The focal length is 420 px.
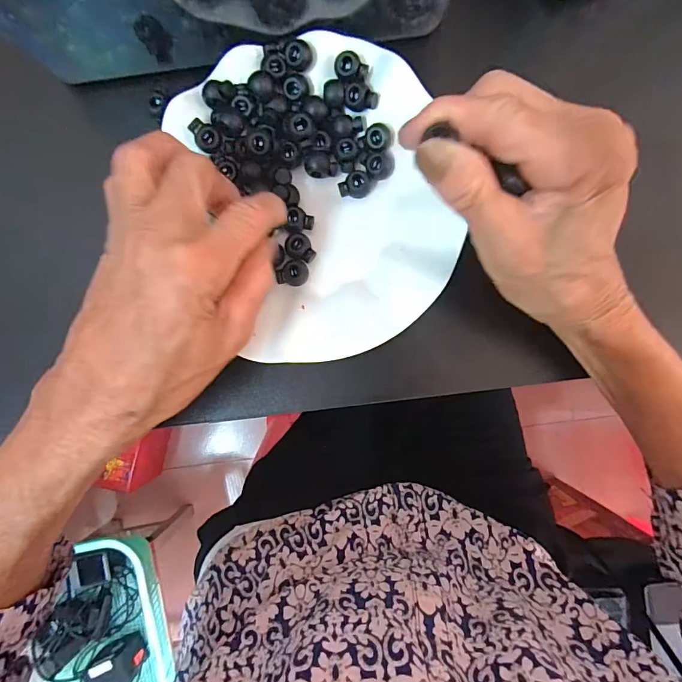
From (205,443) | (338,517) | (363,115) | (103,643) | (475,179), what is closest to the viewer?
(475,179)

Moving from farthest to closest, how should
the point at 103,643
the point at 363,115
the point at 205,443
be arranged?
the point at 205,443 → the point at 103,643 → the point at 363,115

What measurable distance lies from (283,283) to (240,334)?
0.068 metres

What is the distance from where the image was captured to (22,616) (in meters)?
0.221

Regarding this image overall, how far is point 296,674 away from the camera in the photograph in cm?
21.6

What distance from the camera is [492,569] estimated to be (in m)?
0.327

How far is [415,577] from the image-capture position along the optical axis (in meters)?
0.289

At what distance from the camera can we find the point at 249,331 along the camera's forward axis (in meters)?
0.205

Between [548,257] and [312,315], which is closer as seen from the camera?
[548,257]

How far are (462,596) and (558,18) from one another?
389 millimetres

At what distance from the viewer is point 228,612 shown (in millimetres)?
323

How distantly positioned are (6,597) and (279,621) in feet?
0.496

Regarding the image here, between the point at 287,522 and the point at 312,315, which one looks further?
the point at 287,522

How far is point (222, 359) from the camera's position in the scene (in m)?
0.197

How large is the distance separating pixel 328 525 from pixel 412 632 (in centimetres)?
12.2

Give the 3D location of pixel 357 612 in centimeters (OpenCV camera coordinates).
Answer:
(1.0, 16.3, 25.5)

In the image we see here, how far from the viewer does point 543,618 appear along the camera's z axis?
0.283 m

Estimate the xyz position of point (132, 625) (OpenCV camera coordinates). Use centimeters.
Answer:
(-40.1, 54.8, 81.6)

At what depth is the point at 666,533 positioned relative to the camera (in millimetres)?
269

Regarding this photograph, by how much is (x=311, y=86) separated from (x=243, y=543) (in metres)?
0.352

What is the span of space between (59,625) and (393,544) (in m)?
0.782

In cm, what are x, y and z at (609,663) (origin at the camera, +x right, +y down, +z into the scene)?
(15.7, 18.8, 24.8)
